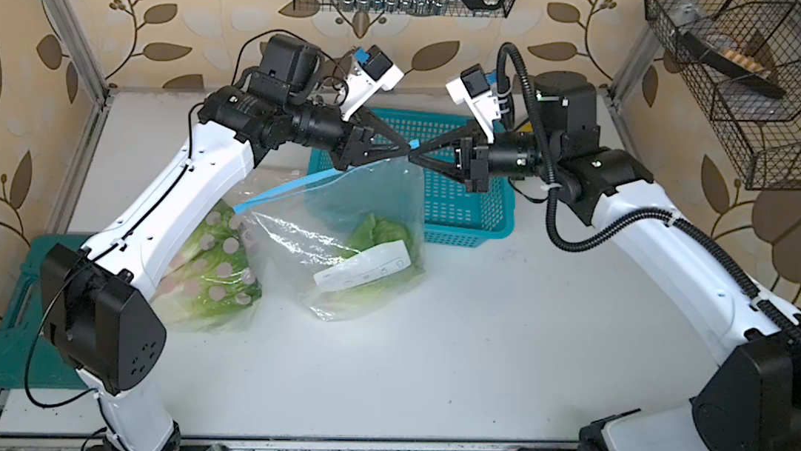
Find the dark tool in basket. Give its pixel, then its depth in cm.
(757, 83), 76.4 cm
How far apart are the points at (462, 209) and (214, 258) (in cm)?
46.8
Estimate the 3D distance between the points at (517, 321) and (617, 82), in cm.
64.4
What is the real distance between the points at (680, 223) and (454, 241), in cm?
47.1
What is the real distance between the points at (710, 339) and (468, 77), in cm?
34.8
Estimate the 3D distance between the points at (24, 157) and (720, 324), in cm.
104.0
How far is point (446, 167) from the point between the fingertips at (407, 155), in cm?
5.2
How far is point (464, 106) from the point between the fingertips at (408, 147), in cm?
9.4
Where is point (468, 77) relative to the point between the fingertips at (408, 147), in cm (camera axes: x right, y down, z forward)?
6.3, -8.4, -6.0
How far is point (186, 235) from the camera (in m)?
0.517
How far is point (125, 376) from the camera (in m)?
0.475
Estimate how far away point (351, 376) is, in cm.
85.1
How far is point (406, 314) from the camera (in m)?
0.889
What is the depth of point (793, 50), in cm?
75.9
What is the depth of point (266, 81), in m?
0.616
